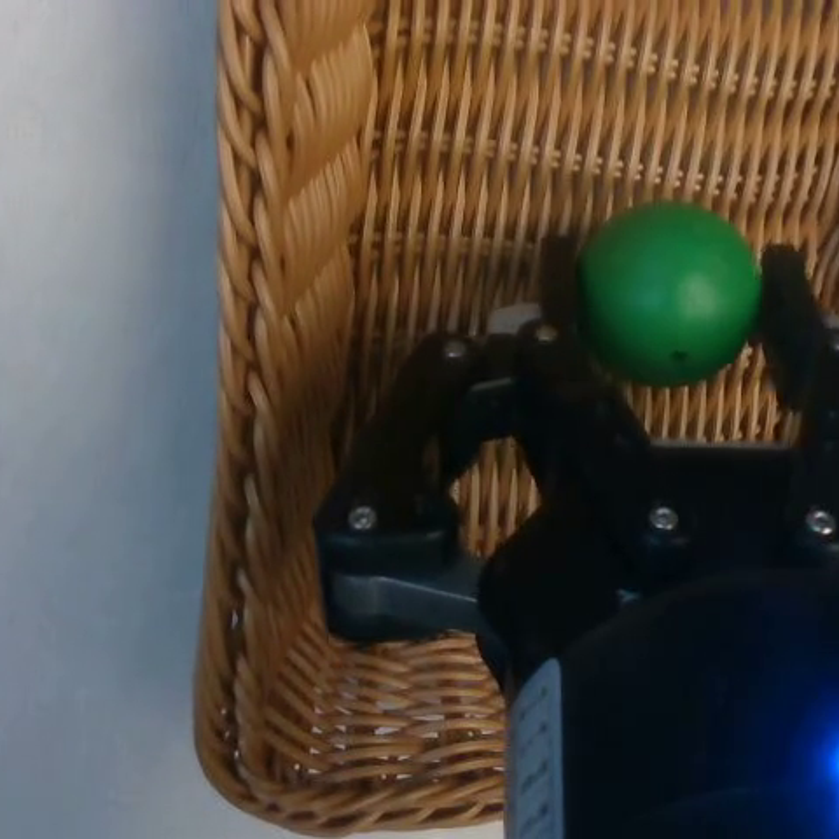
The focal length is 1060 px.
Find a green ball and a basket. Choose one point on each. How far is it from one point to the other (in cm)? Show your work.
Green ball: at (670, 292), depth ≈ 21.0 cm
Basket: at (294, 348), depth ≈ 23.3 cm
Offset across the image ≈ 8.0 cm
Depth offset = 23.3 - 21.0 = 2.3 cm
Total distance = sqrt(offset across the image^2 + depth offset^2) = sqrt(8.0^2 + 2.3^2) = 8.3 cm
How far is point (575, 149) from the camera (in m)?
0.268
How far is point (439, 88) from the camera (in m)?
0.257
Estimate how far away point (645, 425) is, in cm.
29.6
